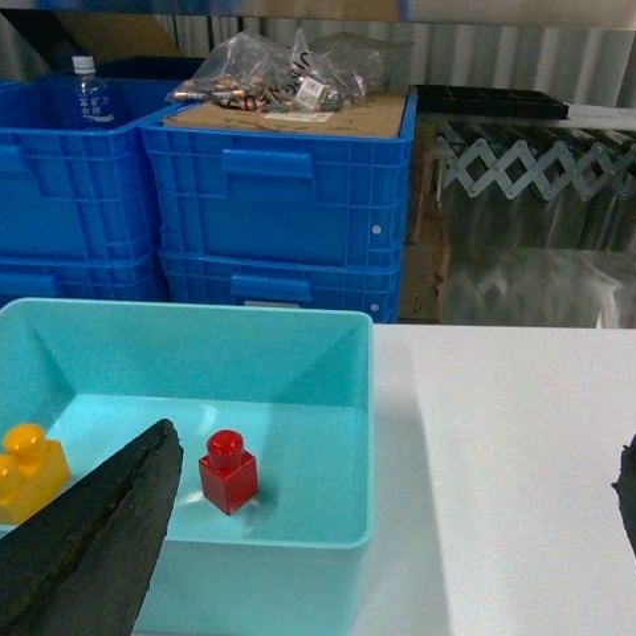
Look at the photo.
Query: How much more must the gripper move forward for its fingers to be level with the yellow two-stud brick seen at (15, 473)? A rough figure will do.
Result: Approximately 176mm.
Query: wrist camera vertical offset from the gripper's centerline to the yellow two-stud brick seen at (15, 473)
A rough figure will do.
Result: 188mm down.
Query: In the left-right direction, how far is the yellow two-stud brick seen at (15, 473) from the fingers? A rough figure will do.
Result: 229mm left.
